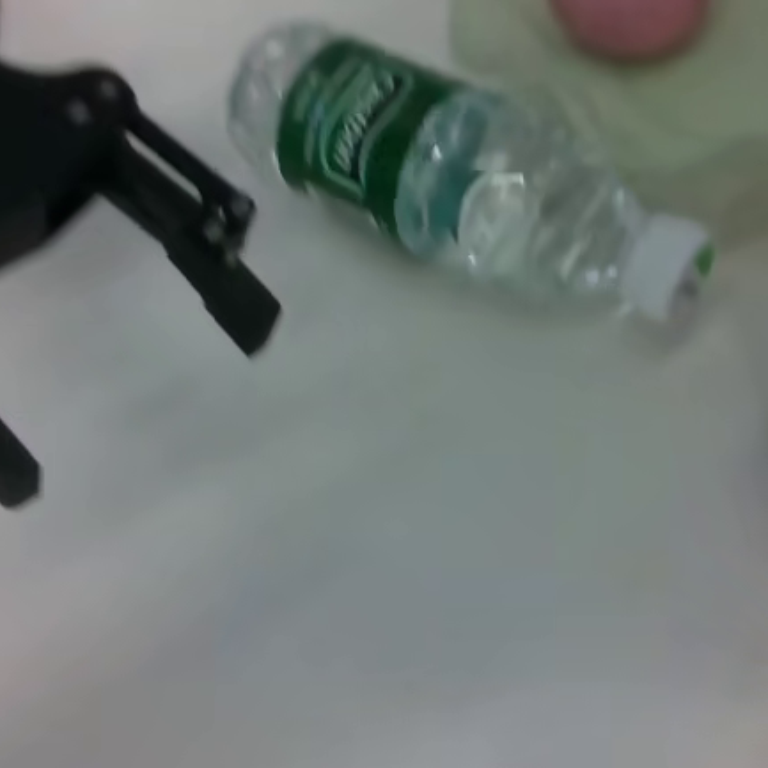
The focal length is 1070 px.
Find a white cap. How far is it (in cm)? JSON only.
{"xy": [673, 256], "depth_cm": 32.9}
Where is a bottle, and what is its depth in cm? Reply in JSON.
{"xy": [483, 185], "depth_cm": 34.8}
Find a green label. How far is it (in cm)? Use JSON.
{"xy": [357, 107], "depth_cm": 35.9}
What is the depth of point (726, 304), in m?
0.369
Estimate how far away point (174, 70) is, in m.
0.473
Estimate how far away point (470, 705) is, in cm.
31.4
